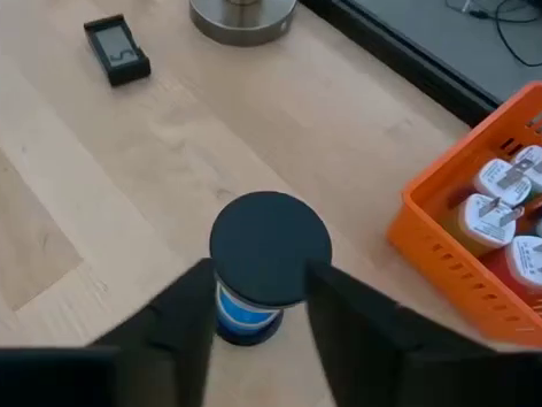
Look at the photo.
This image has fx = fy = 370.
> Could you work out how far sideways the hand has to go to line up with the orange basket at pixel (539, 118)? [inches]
8.2 in right
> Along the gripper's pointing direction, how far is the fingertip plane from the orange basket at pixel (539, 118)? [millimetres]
167 mm
